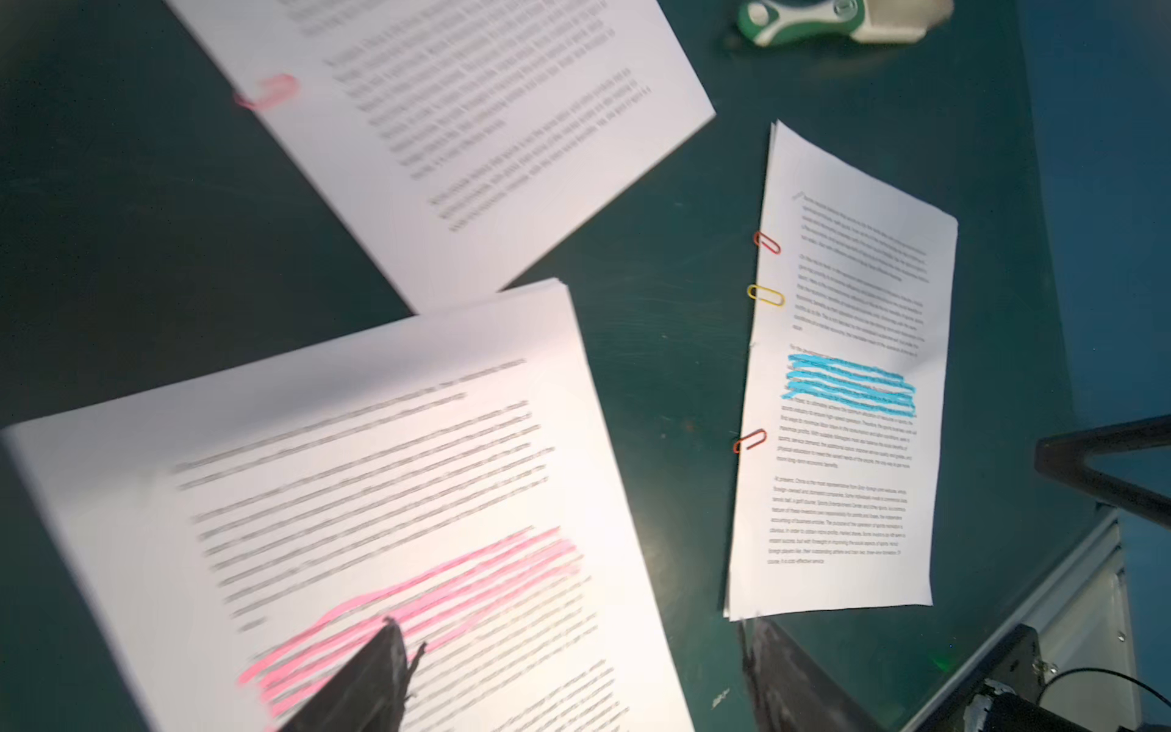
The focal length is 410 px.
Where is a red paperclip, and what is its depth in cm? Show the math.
Location: (282, 87)
Edge pixels: (242, 105), (296, 81)
Size in the image = √((296 − 242)² + (105 − 81)²) = 59 px
True size ≈ 2.3 cm
Distance = focal length × true size ÷ size in the image = 410 × 2.3 ÷ 59 = 16.0 cm
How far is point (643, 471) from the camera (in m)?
0.233
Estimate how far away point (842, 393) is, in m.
0.293
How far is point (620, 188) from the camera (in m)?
0.225
